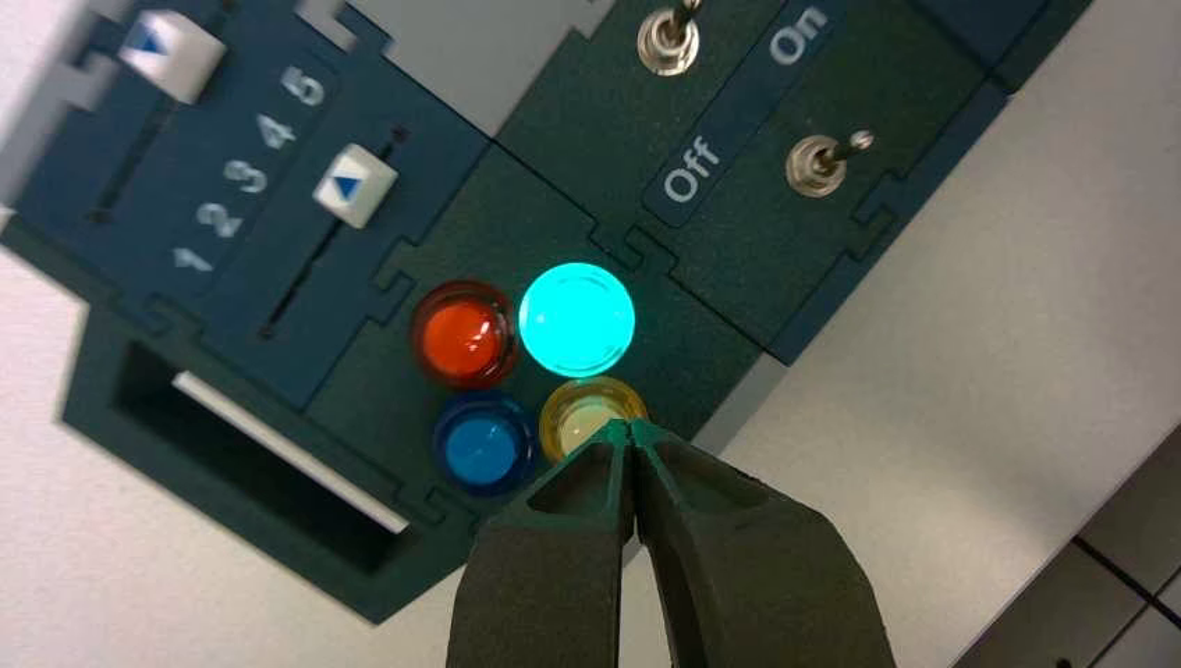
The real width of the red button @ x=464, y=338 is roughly 2.9 centimeters.
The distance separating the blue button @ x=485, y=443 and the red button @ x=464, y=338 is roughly 3.2 centimeters.
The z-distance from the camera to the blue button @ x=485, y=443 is 17.7 centimeters.
